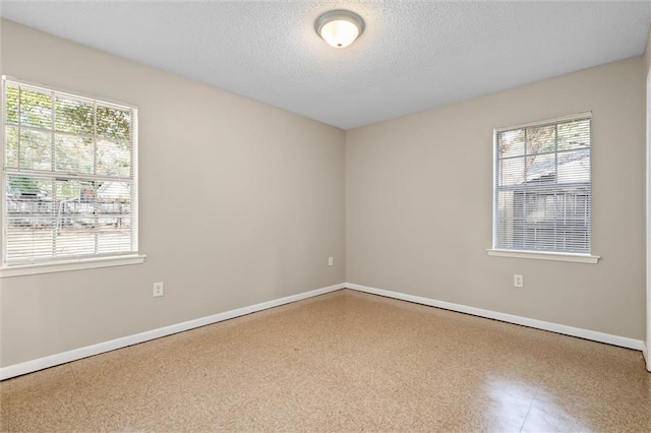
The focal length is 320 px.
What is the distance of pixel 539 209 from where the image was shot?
3.18 m

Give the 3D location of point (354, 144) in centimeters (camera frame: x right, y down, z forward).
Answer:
(42, -105, 475)

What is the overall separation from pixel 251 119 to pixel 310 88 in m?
0.78

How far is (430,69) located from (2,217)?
3430mm

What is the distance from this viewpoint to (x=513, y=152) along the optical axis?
334cm

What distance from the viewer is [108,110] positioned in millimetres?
2652

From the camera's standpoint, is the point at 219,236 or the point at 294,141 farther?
the point at 294,141

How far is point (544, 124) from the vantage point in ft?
10.2

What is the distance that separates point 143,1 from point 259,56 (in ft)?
2.87

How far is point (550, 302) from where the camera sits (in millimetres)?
3055

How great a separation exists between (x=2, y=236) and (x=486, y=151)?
4.19m

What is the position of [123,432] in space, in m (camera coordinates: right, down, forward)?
(-1.02, 1.09, 1.64)

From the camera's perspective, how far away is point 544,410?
1.83 meters

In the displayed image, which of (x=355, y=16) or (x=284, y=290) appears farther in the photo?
(x=284, y=290)

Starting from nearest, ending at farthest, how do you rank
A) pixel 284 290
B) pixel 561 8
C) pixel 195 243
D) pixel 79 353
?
pixel 561 8, pixel 79 353, pixel 195 243, pixel 284 290

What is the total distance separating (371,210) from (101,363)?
3.36 meters

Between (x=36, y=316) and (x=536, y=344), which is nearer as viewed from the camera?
(x=36, y=316)

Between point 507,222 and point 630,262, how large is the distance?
1.00 metres

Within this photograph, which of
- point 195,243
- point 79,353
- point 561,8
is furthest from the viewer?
point 195,243

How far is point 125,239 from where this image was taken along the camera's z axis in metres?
2.75

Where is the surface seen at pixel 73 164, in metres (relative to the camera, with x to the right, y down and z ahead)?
(-1.93, -0.40, 2.48)

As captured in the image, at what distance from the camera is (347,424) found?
1694mm

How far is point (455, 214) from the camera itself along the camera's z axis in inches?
146
